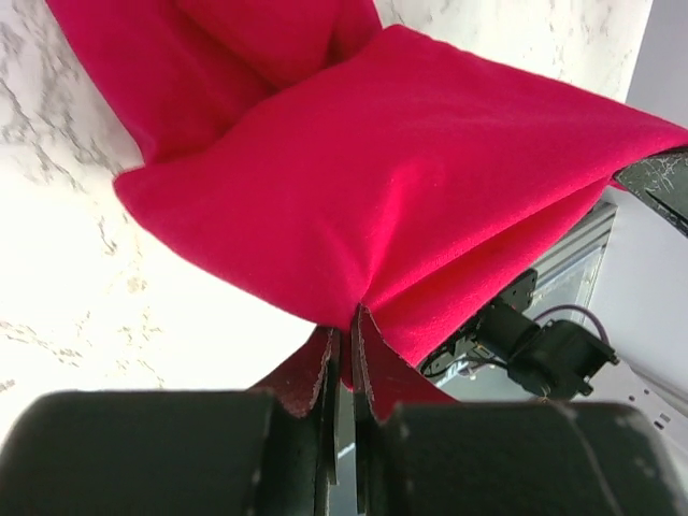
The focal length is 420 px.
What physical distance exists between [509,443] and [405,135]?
157 mm

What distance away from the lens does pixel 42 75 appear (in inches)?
7.73

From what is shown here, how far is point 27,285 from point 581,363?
48.5 centimetres

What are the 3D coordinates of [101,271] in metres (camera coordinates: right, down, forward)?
(-0.150, 0.007, 0.253)

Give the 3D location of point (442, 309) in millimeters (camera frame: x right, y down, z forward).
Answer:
(35, 19, 161)

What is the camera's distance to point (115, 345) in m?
0.279

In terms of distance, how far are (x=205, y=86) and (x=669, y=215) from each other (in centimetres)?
22.6

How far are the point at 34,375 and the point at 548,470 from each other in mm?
314

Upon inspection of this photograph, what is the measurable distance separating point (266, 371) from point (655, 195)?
0.176 meters

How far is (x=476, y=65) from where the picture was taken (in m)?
0.209

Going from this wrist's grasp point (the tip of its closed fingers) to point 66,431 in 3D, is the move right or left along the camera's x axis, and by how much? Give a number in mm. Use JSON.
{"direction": "left", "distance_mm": 20}

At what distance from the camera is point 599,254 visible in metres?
0.705

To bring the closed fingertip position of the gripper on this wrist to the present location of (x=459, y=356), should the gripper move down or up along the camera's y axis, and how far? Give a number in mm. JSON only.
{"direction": "down", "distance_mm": 110}

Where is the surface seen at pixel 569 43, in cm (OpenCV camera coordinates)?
(21.8, -21.5, 41.4)

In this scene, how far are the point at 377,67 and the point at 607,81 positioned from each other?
400mm

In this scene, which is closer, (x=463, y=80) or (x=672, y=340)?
(x=463, y=80)

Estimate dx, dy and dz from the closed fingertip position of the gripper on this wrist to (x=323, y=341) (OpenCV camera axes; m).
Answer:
(-0.005, 0.002, -0.042)

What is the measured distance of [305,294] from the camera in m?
0.139

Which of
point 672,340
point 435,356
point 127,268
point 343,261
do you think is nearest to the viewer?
point 343,261

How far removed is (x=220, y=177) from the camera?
0.619 ft

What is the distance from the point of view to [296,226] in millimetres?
153

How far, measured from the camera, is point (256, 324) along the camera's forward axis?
0.343 metres

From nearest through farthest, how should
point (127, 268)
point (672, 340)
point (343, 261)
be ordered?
1. point (343, 261)
2. point (127, 268)
3. point (672, 340)

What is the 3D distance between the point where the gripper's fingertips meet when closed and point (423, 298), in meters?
0.031

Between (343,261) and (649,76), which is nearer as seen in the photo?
(343,261)

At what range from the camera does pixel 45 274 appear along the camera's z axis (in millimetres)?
235

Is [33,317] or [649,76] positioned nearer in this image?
[33,317]
